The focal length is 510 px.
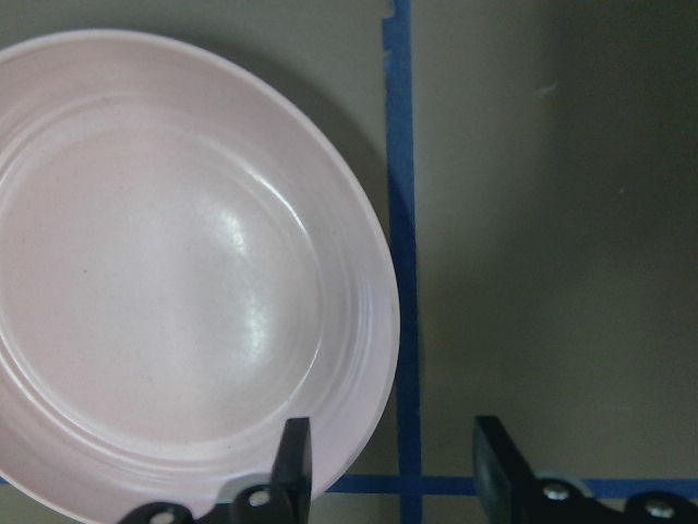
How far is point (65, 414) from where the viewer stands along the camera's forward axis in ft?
0.750

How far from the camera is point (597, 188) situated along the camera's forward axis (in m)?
0.184

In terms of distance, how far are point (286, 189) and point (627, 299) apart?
138 mm

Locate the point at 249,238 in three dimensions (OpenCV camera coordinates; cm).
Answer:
(-4.1, -1.0, 20.1)

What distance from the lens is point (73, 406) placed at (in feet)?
0.751

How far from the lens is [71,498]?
223 millimetres

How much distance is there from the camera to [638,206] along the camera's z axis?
18.4cm

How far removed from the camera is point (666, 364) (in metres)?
0.199

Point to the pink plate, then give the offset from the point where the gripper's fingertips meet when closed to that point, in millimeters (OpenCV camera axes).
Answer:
(187, 274), offset (-80, -53, 48)

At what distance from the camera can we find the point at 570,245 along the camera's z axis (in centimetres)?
19.1

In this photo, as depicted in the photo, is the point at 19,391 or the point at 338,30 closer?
the point at 338,30

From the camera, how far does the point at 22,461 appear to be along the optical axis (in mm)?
222

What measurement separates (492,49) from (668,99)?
2.48 inches

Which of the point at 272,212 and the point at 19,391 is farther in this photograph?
the point at 19,391

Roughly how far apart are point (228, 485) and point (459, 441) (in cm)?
10.5

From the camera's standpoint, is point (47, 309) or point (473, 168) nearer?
point (473, 168)

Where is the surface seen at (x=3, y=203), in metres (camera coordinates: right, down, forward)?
(-0.141, -0.025, 0.205)

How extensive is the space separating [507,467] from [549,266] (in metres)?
0.093
